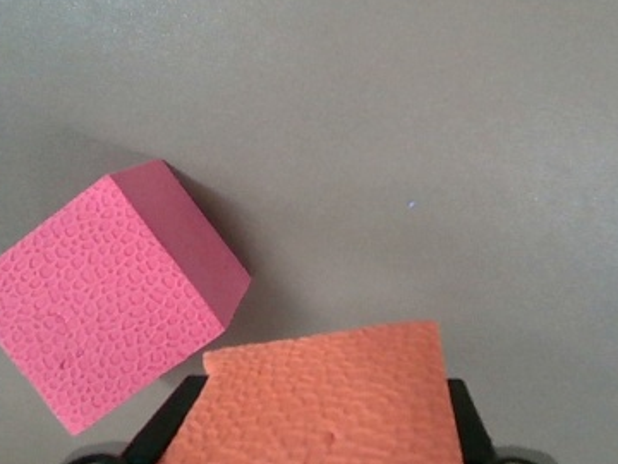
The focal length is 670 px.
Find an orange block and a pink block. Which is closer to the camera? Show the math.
Orange block: pixel (323, 442), depth ≈ 11.5 cm
Pink block: pixel (98, 293), depth ≈ 20.2 cm
Comparison: 11.5 < 20.2
Closer to the camera: orange block
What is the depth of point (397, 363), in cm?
13.6
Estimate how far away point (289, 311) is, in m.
0.267
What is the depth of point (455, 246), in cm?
26.5
